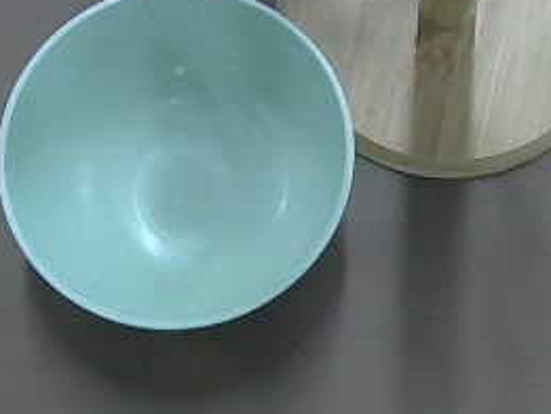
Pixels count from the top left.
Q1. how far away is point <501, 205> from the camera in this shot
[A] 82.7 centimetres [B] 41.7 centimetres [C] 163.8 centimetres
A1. [B]

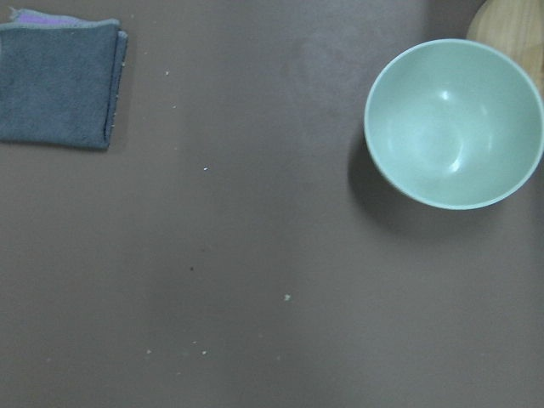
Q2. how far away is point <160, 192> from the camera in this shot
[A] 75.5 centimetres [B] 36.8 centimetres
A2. [B]

